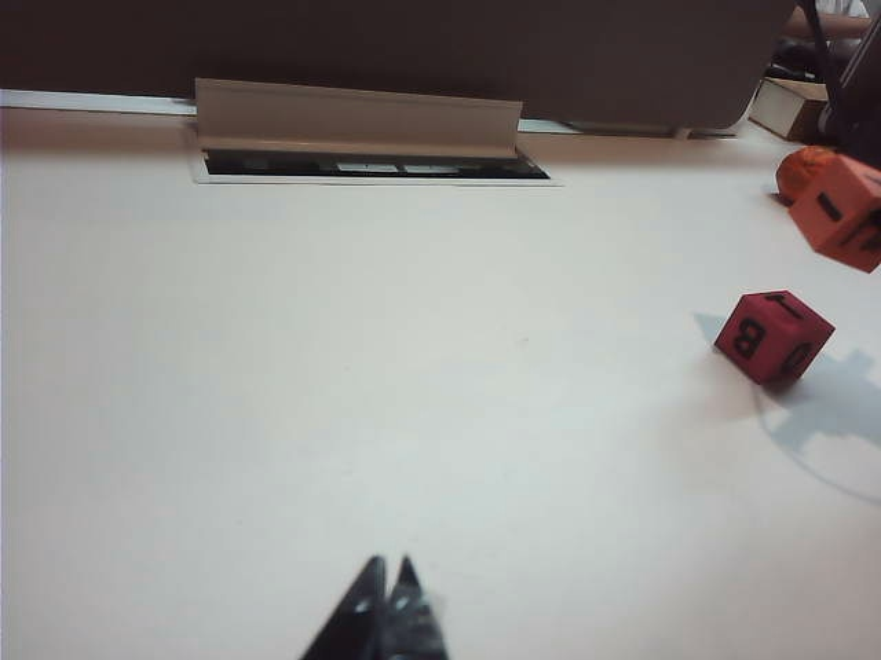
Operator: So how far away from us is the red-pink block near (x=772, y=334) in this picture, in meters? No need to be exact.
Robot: 0.46 meters
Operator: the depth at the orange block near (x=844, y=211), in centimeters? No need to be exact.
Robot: 41 centimeters
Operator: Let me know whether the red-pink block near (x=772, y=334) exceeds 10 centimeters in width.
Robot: nope
